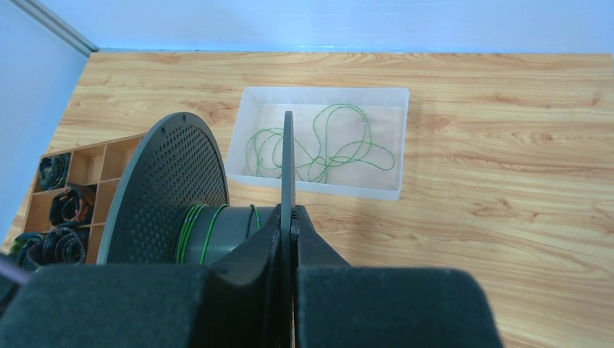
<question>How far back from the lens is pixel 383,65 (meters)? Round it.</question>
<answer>about 0.58 meters</answer>
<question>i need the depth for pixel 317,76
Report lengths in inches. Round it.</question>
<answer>about 24 inches</answer>
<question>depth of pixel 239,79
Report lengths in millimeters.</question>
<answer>about 658 millimeters</answer>
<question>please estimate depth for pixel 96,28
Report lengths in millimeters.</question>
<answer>about 747 millimeters</answer>
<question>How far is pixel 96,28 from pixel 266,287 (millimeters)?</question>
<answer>about 921 millimeters</answer>
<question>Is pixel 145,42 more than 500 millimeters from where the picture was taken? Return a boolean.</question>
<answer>true</answer>
